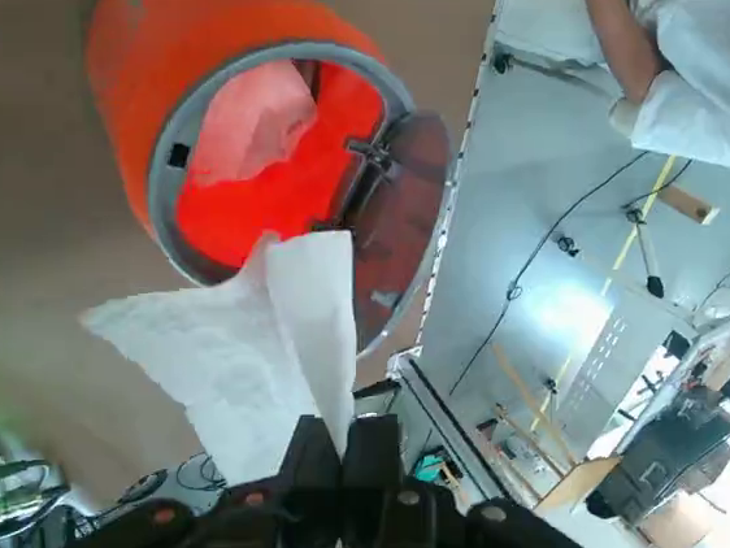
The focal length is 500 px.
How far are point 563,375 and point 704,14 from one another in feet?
9.387

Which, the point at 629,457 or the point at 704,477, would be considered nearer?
the point at 704,477

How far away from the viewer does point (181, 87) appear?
0.788ft

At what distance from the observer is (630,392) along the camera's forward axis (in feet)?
7.676

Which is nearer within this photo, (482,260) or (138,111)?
(138,111)

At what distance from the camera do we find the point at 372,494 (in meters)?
0.108

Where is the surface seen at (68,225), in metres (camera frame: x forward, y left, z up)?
(0.450, 0.262, 0.043)

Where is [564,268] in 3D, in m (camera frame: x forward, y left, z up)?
(2.413, -0.971, 0.028)

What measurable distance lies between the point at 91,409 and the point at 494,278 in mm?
1840

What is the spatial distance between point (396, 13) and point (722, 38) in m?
0.506

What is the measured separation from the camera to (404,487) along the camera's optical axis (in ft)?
0.345

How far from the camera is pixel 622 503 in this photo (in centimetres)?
237.6

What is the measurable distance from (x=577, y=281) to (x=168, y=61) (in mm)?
2608

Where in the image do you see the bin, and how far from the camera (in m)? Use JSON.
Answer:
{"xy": [183, 46], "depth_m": 0.249}

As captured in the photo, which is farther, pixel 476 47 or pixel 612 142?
pixel 612 142

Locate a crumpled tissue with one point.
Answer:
(253, 121)

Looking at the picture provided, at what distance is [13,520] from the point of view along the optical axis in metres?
0.577

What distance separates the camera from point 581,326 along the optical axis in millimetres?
2942

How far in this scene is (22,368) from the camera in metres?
0.516
